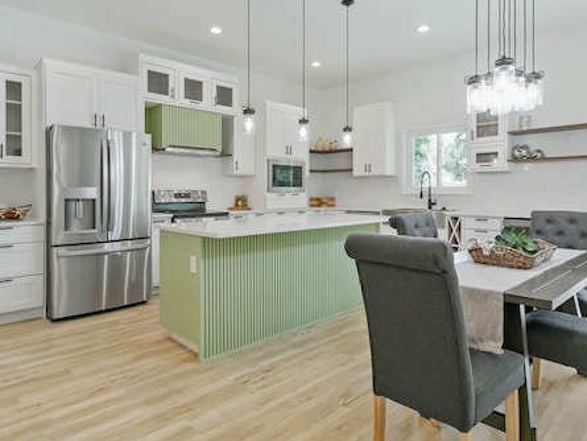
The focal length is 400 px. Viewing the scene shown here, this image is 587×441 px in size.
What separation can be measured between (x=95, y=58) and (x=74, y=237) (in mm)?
2098

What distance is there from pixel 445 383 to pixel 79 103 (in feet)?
13.0

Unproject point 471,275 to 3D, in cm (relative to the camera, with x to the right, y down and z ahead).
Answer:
(88, 27, 203)

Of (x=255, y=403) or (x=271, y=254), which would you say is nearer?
(x=255, y=403)

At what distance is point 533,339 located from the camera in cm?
209

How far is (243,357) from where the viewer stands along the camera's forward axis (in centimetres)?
295

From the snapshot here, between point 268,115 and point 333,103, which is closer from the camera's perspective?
point 268,115

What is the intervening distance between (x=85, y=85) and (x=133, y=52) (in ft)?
3.54

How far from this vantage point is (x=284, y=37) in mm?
4694

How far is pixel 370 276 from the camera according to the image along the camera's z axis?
162 cm

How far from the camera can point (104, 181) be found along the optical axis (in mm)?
3886

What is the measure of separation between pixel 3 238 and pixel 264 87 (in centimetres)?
413

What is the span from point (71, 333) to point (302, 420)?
7.58ft

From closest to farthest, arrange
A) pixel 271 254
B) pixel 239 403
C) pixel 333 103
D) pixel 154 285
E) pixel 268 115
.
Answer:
pixel 239 403, pixel 271 254, pixel 154 285, pixel 268 115, pixel 333 103

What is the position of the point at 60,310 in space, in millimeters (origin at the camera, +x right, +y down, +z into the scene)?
(-2147, 824, 3698)

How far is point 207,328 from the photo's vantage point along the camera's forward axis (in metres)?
2.85

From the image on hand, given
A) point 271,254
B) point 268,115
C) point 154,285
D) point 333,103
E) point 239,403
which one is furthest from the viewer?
point 333,103

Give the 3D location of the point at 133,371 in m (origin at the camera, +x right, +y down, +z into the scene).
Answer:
(-1.06, 1.00, 2.70)

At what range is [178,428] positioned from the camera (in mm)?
2077

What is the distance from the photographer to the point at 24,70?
3713 millimetres

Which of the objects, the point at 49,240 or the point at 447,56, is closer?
the point at 49,240

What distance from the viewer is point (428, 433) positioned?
6.76ft

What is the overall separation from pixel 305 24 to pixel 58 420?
13.4 ft
